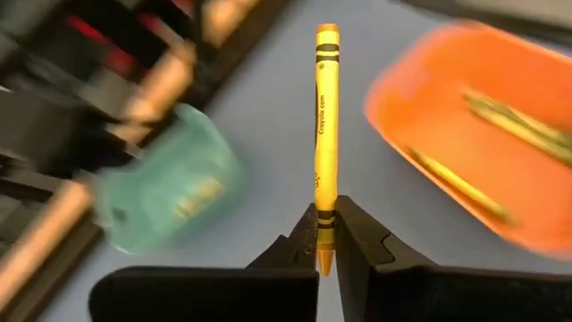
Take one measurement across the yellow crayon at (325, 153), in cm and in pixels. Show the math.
Physical span ~ 8.1 cm
Edge pixels: (325, 275), (327, 23)
Span in pixels = sqrt((327 - 325)**2 + (275 - 23)**2) = 252 px
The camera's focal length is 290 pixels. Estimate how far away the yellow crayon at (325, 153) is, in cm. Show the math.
Depth = focal length * physical span / span in pixels = 290 * 8.1 / 252 = 9.3 cm
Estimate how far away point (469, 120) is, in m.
0.241
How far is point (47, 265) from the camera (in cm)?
43.0
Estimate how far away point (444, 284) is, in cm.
3.5
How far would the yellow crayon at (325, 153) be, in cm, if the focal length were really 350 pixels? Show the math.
Depth = focal length * physical span / span in pixels = 350 * 8.1 / 252 = 11.2 cm
